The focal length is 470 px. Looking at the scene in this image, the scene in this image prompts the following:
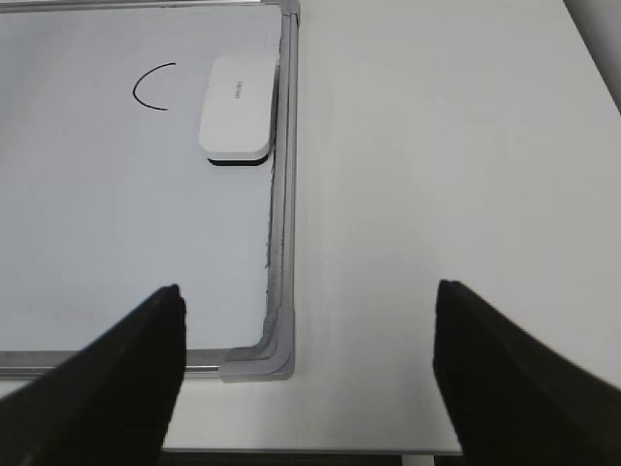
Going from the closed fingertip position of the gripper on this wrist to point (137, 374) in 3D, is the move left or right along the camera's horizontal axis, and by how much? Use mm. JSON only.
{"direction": "left", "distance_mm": 32}

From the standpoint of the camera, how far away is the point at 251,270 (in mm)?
362

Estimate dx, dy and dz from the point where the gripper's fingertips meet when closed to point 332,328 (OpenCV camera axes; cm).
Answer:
(1.5, 5.5, 21.6)

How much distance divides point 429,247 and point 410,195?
0.171 feet

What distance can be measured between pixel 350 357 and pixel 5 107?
420 millimetres

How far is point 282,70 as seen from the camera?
0.498 m

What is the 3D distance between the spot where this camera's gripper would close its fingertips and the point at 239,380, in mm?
213

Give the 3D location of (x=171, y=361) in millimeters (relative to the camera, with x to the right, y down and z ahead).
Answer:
(-32, 33, 108)

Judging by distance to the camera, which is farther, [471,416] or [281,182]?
[281,182]

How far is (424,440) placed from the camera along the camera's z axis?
0.293 m

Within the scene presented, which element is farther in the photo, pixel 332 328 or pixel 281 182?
pixel 281 182

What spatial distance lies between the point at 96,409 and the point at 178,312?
0.131ft

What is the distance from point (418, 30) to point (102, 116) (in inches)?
13.91

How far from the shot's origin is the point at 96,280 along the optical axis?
36.1 centimetres

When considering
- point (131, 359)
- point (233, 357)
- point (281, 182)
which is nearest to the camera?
point (131, 359)

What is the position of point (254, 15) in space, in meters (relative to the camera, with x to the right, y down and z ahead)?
(-0.068, -0.236, 0.565)

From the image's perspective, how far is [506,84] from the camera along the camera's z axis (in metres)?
0.486

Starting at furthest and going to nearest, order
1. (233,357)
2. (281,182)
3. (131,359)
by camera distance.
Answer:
(281,182)
(233,357)
(131,359)

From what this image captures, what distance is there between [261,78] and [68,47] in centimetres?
23.2

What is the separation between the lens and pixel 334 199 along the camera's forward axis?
404 mm

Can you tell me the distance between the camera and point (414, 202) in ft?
1.313

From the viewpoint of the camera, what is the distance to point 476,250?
0.371 meters

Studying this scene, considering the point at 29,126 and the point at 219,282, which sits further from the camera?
the point at 29,126

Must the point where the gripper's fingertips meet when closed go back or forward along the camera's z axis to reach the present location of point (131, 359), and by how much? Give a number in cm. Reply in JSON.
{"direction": "back", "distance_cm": 3.4}

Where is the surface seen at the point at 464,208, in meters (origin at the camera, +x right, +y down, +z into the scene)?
(0.126, -0.006, 0.396)

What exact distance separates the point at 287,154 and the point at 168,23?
0.257m

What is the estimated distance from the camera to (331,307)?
34.6cm
